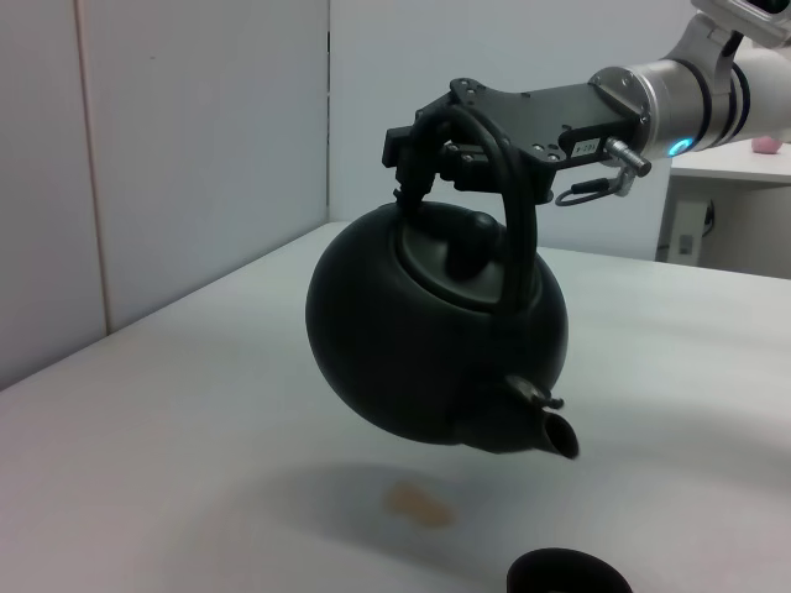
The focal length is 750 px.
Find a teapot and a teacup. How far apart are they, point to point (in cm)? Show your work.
Teapot: at (433, 347), depth: about 32.0 cm
Teacup: at (569, 575), depth: about 33.8 cm
Gap in the image plane: about 11.9 cm
Depth gap = 33.8 - 32.0 = 1.8 cm
Straight-line distance = sqrt(gap in the image plane^2 + depth gap^2) = sqrt(11.9^2 + 1.8^2) = 12.0 cm
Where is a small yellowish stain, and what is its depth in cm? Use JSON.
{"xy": [414, 502], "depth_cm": 41.3}
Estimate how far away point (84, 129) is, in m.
0.56
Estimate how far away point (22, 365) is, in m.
0.54
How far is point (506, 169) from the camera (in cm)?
30.8
